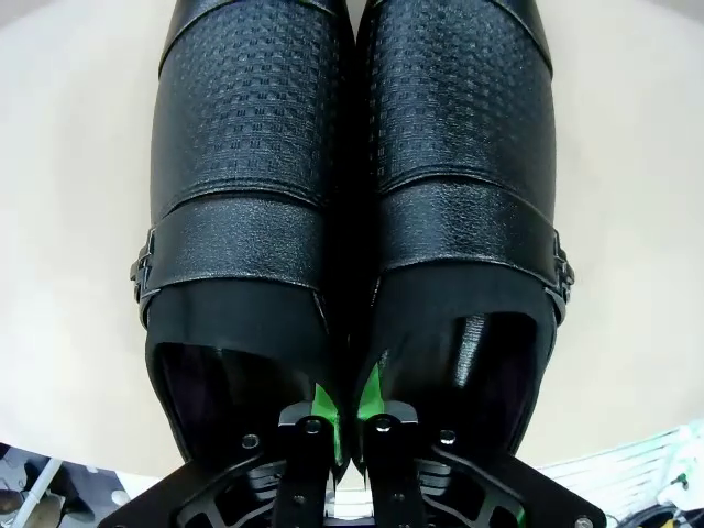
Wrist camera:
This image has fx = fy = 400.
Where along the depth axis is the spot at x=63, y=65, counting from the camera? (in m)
0.149
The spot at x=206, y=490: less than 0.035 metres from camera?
no
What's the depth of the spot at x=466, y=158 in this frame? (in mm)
107
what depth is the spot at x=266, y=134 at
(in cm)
10.7
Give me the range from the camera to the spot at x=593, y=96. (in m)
0.163
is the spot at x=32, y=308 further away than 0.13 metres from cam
yes
